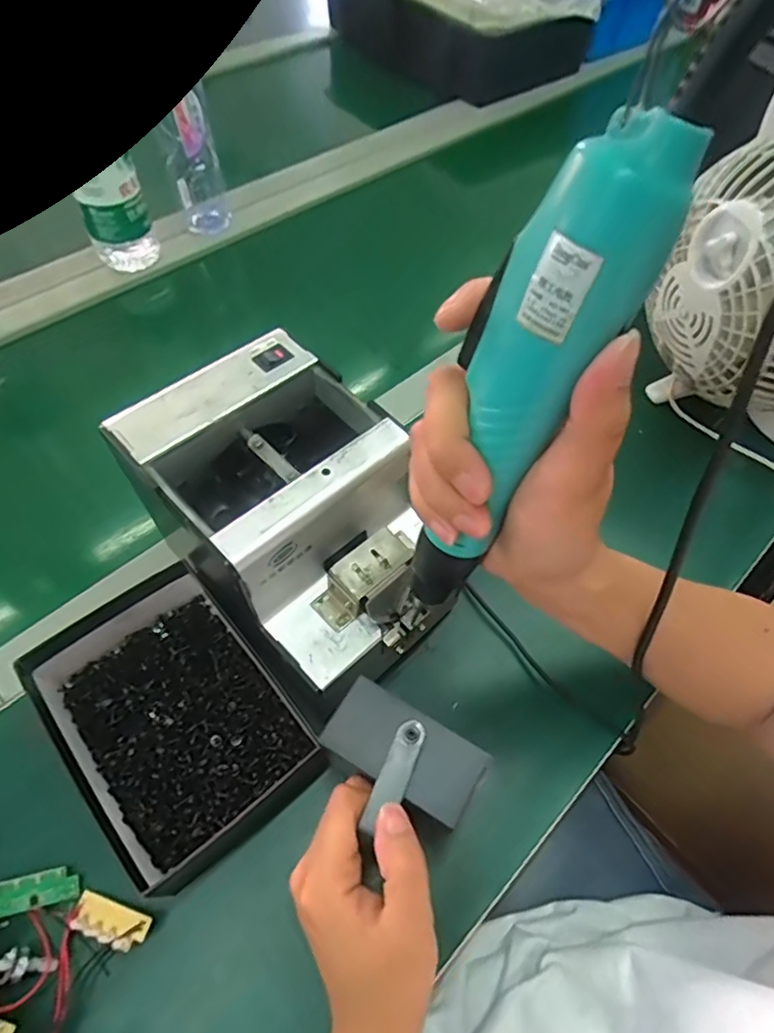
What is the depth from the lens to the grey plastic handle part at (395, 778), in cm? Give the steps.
Edge pixels: (416, 720), (370, 837)
Actual size parallel to the image plane ≈ 6.1 cm
Apparent size = √((416 − 370)² + (837 − 720)²) = 126 px
Focal length ≈ 570 px
Distance = focal length × actual size ÷ apparent size = 570 × 6.1 ÷ 126 = 27.6 cm
